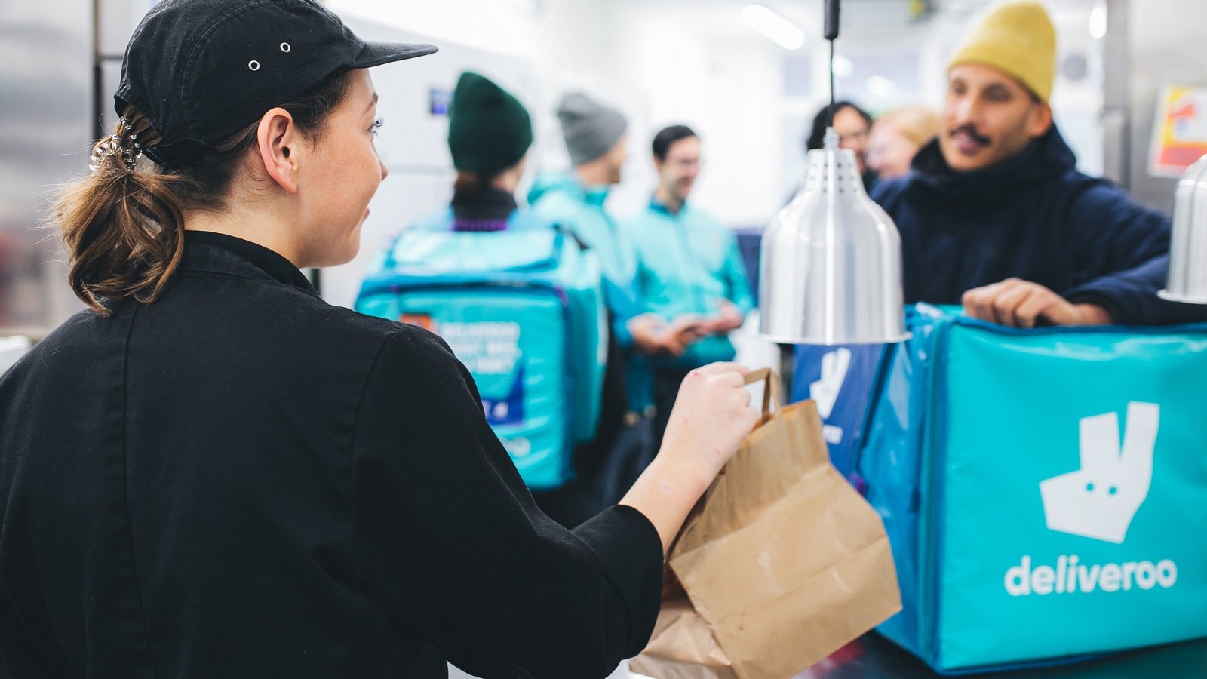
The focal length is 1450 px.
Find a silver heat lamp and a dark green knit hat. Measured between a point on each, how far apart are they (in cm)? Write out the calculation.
Silver heat lamp: pixel (832, 261), depth ≈ 181.9 cm
Dark green knit hat: pixel (486, 126), depth ≈ 312.8 cm
Gap across the image ≈ 64.8 cm
Depth gap = 312.8 − 181.9 = 130.9 cm
Distance = √(gap across the image² + depth gap²) = √(64.8² + 130.9²) = 146.1 cm
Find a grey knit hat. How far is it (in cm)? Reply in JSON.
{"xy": [588, 127], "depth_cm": 418.1}
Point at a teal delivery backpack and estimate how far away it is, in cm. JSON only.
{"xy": [508, 331], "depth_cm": 281.2}
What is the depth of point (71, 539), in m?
1.65
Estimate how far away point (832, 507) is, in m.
1.95
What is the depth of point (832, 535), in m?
1.94
